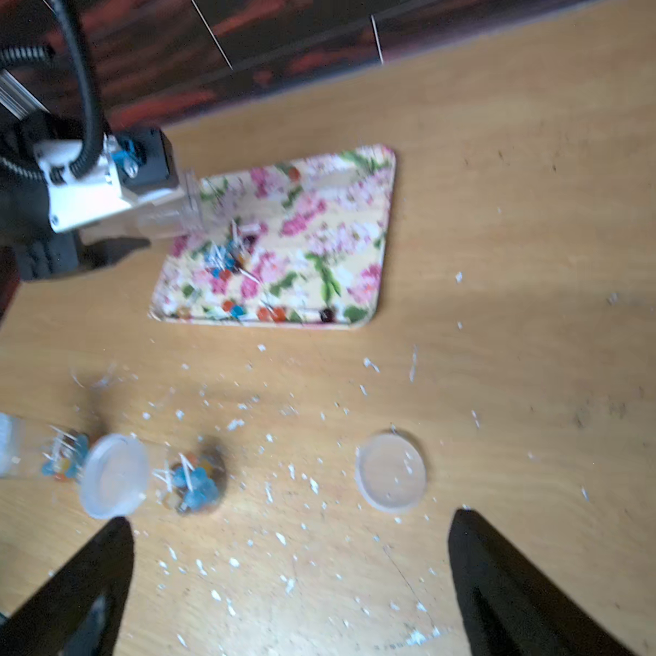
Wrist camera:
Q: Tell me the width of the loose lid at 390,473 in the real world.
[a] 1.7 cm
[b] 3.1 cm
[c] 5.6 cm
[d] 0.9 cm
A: c
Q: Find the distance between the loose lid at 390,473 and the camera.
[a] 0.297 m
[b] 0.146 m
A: a
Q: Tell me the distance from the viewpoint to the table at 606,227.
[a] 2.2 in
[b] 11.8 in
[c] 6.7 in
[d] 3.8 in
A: b
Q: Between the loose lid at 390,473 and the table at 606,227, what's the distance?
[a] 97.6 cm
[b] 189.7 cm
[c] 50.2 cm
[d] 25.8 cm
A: d
